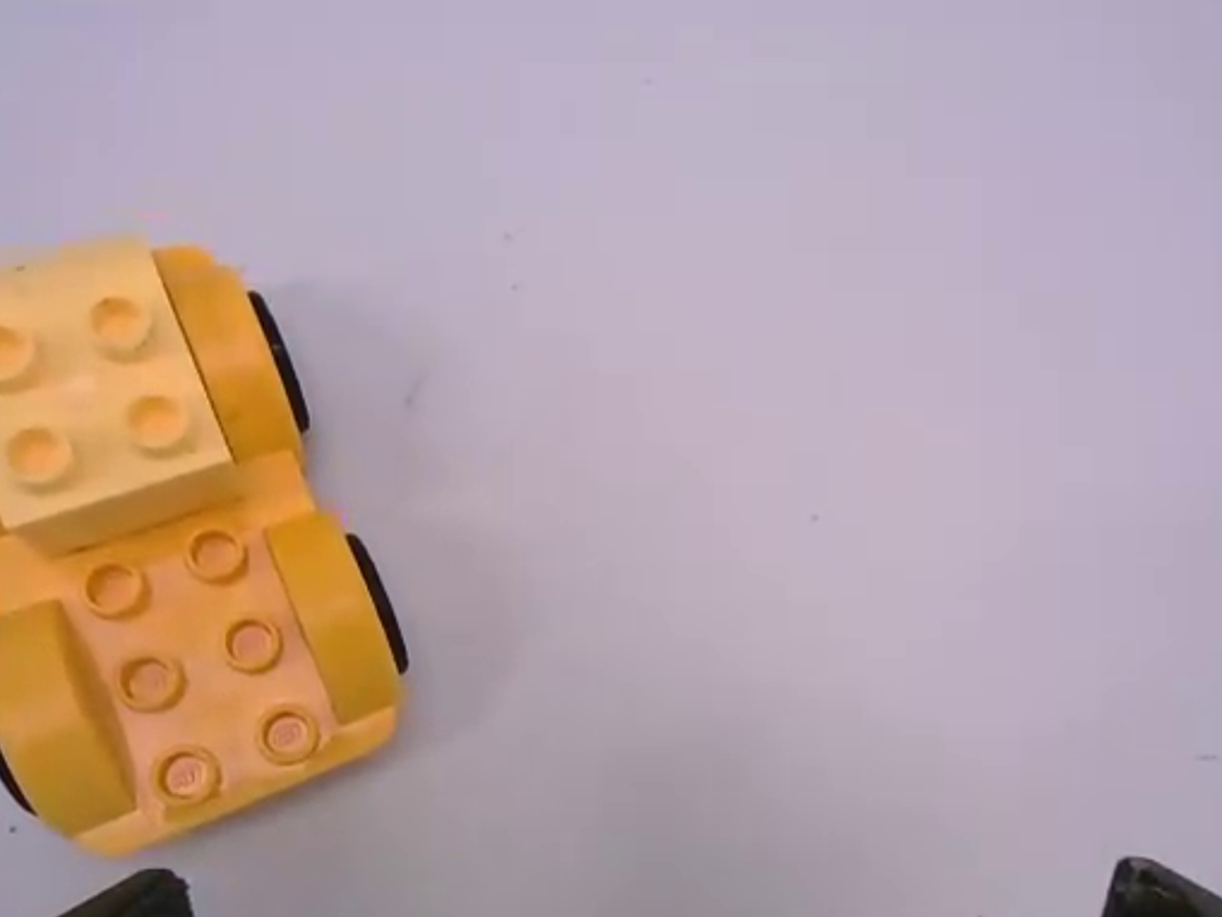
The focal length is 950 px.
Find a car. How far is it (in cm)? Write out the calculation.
Location: (159, 565)
Edges: (35, 256), (236, 811)
Apparent size = √((236 − 35)² + (811 − 256)²) = 590 px
Real size ≈ 9.0 cm
Distance from the camera = focal length × real size / apparent size = 950 × 9.0 / 590 = 14.5 cm
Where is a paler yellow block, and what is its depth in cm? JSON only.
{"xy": [80, 390], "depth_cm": 13.6}
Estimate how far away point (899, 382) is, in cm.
22.4
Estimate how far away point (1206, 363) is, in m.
0.26
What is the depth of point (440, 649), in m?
0.18
